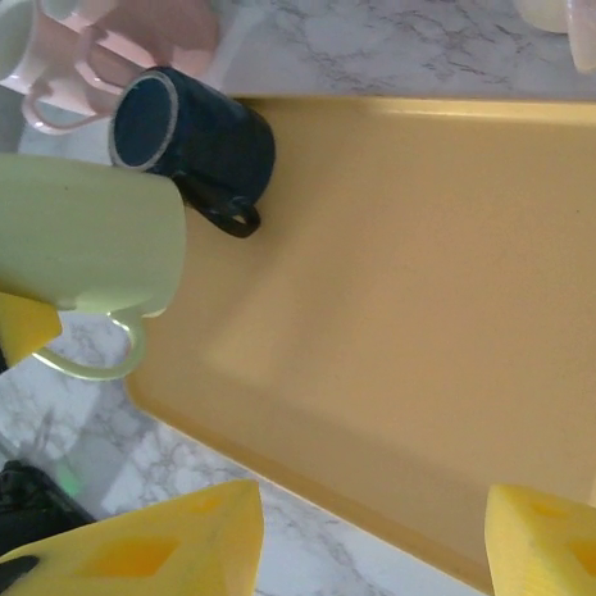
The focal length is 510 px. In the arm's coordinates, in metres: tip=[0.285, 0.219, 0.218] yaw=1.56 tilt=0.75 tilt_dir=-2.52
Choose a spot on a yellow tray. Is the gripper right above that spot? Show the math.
Yellow tray: at (427, 333)
Going straight down, the gripper lands at: (559, 429)
Gap right in the picture ≈ -0.075 m
Gap up in the picture ≈ 0.055 m
Picture right, in the arm's axes = (cos(yaw), sin(yaw)) = (cos(1.56), sin(1.56)) = (0.011, 1.000)
Picture up, in the arm's axes = (-sin(yaw), cos(yaw)) = (-1.000, 0.011)
Move = gap right * picture right + gap up * picture up = -0.075 * (0.011, 1.000) + 0.055 * (-1.000, 0.011) = (-0.056, -0.074) m
Goal = tip + move = (0.285, 0.219) + (-0.056, -0.074) = (0.229, 0.145) m
Length of the move = sqrt((-0.056)^2 + (-0.074)^2) = 0.093 m
Lined up (within 0.02 m)? 0.093 >= 0.02, so no
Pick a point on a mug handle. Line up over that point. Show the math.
Mug handle: at (128, 319)
Going straight down, the gripper lands at: (559, 429)
Gap right in the picture ≈ -0.202 m
Gap up in the picture ≈ 0.058 m
Picture right, in the arm's axes = (cos(yaw), sin(yaw)) = (cos(1.56), sin(1.56)) = (0.011, 1.000)
Picture up, in the arm's axes = (-sin(yaw), cos(yaw)) = (-1.000, 0.011)
Move = gap right * picture right + gap up * picture up = -0.202 * (0.011, 1.000) + 0.058 * (-1.000, 0.011) = (-0.060, -0.201) m
Goal = tip + move = (0.285, 0.219) + (-0.060, -0.201) = (0.225, 0.018) m
Length of the move = sqrt((-0.060)^2 + (-0.201)^2) = 0.210 m
Lined up to begin with (within 0.02 m)? 0.210 >= 0.02, so no
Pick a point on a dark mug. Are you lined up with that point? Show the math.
Dark mug: at (176, 128)
Going straight down, the gripper lands at: (559, 429)
Gap right in the picture ≈ -0.208 m
Gap up in the picture ≈ 0.185 m
Picture right, in the arm's axes = (cos(yaw), sin(yaw)) = (cos(1.56), sin(1.56)) = (0.011, 1.000)
Picture up, in the arm's axes = (-sin(yaw), cos(yaw)) = (-1.000, 0.011)
Move = gap right * picture right + gap up * picture up = -0.208 * (0.011, 1.000) + 0.185 * (-1.000, 0.011) = (-0.187, -0.206) m
Goal = tip + move = (0.285, 0.219) + (-0.187, -0.206) = (0.098, 0.013) m
Length of the move = sqrt((-0.187)^2 + (-0.206)^2) = 0.278 m
Lined up (within 0.02 m)? 0.278 >= 0.02, so no
